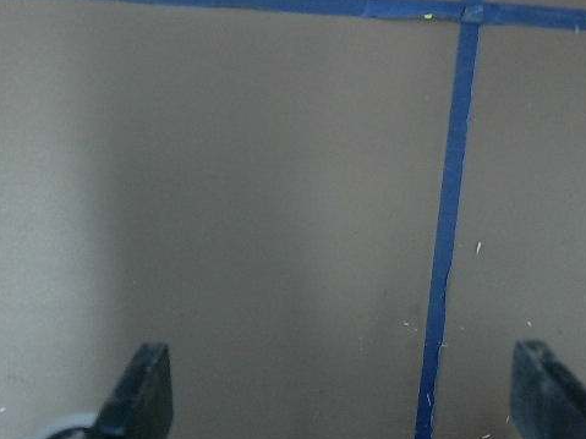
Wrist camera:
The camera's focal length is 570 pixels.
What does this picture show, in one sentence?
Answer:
It shows a mostly bare grey-brown surface with blue tape lines, seen from above with dark gripper tips at the bottom corners.
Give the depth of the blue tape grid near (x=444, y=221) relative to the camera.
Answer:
28 cm
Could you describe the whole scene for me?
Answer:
A plain grey-brown surface fills most of the view, marked with strips of blue tape along the top and down the right side. Dark, blurry shapes that look like gripper fingers poke in at the two lower corners, with a pale rounded shape beside the left one. A few small light specks are scattered on the surface.
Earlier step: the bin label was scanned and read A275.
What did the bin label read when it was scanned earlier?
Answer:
A275
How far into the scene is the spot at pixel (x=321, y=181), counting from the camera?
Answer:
27 cm
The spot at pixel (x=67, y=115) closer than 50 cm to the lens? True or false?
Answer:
true
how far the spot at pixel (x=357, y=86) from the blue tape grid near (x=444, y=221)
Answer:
8 cm
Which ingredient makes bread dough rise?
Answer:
Yeast
